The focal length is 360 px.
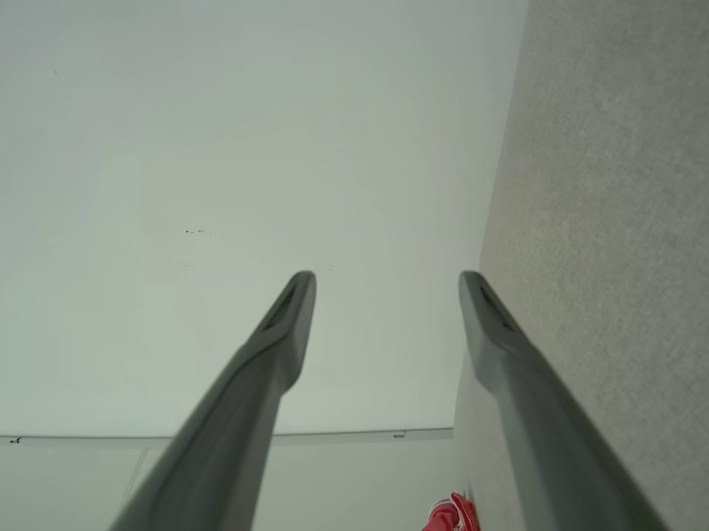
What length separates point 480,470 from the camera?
463 millimetres

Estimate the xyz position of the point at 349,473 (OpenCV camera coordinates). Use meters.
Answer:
(-0.014, 0.613, 1.055)

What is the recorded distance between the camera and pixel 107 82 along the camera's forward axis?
0.563 m

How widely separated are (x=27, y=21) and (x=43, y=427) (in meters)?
1.261

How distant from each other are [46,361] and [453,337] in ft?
3.528

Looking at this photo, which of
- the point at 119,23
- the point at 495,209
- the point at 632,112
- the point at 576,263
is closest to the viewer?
the point at 632,112

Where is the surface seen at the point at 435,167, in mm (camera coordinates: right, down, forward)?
(139, -169, 606)

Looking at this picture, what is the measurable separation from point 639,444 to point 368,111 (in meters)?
0.529

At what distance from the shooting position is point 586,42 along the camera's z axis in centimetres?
19.8

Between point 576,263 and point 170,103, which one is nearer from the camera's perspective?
point 576,263

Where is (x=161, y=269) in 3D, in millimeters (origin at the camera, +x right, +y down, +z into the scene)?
(-404, 8, 780)

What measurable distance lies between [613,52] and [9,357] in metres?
1.388

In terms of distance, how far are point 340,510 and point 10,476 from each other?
0.946 meters

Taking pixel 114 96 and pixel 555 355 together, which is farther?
pixel 114 96

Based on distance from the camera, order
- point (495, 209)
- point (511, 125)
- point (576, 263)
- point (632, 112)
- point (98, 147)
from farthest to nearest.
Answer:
point (98, 147), point (495, 209), point (511, 125), point (576, 263), point (632, 112)

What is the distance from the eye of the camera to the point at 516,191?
12.62 inches

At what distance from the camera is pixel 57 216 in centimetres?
71.7

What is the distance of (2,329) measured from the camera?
3.033ft

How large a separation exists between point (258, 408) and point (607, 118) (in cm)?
21.9

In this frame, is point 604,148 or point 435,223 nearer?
point 604,148

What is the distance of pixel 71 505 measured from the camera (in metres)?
0.964

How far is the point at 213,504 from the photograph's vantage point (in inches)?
2.22

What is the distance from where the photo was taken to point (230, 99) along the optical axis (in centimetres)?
56.5
